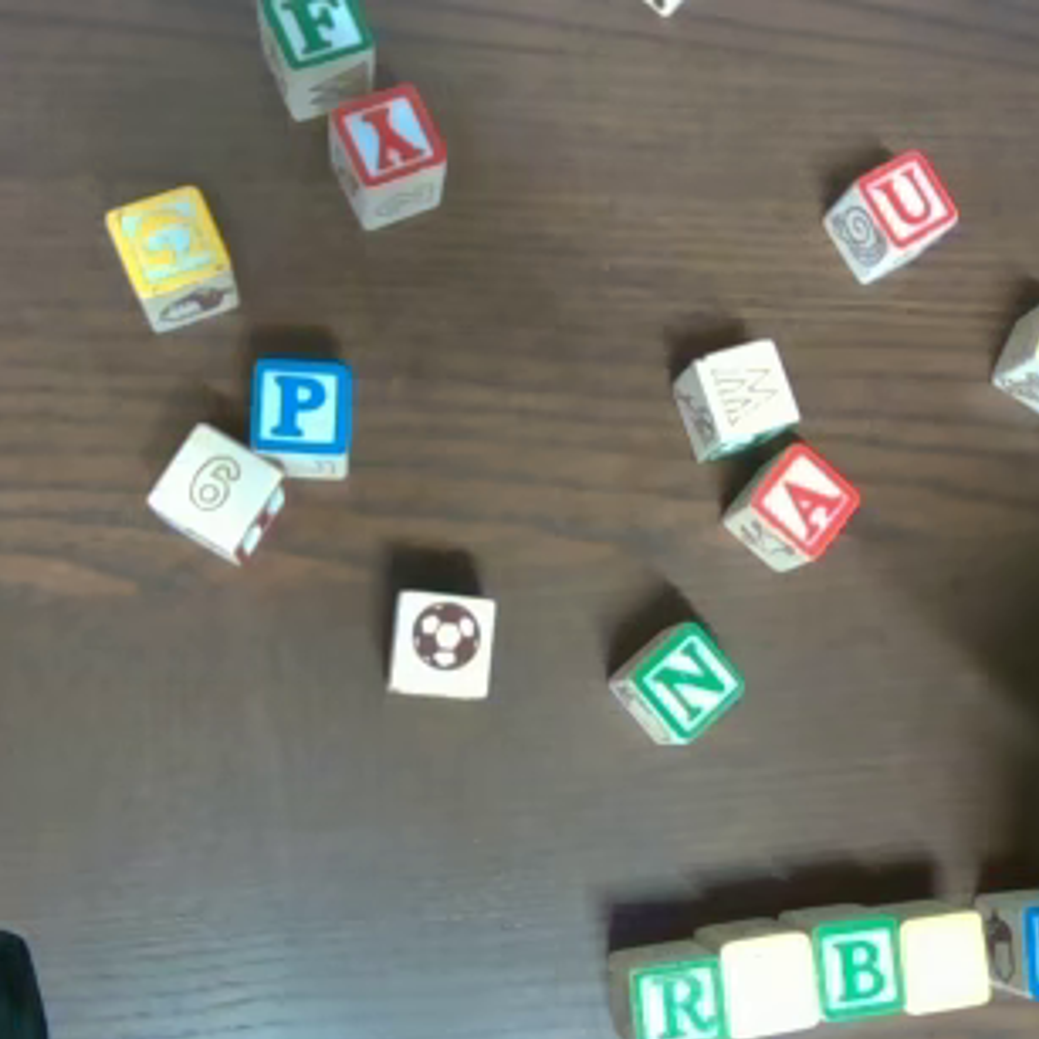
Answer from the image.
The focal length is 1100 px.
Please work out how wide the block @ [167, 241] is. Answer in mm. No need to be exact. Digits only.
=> 30
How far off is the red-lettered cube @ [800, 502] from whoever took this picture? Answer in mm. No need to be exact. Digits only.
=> 367
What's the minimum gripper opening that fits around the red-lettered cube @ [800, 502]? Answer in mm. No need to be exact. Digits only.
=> 38
